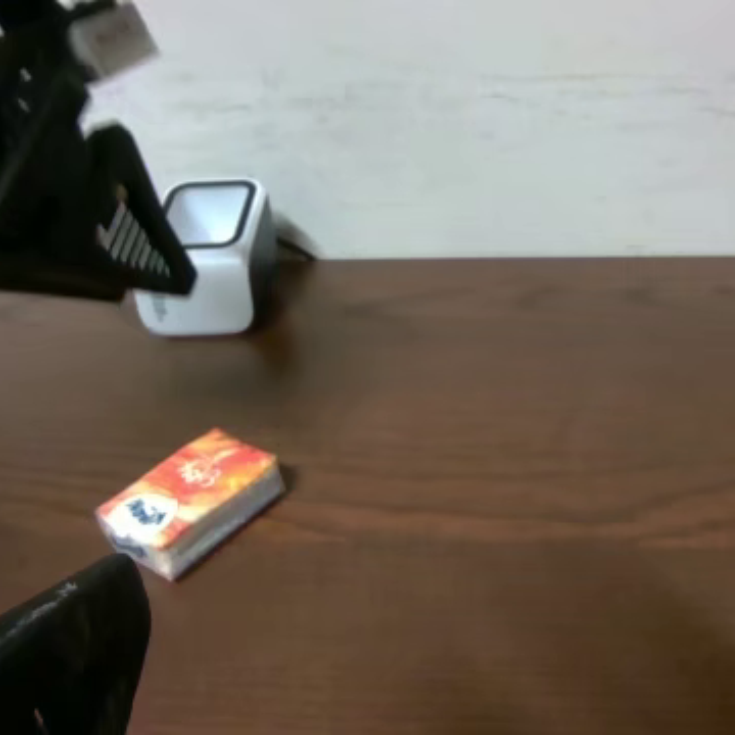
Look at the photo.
> Where's the small orange box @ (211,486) relative to the claw, left or right?
Left
> Advance the TCP 20 inches along its approach direction: would it remain short of the small orange box? (yes/no)
No
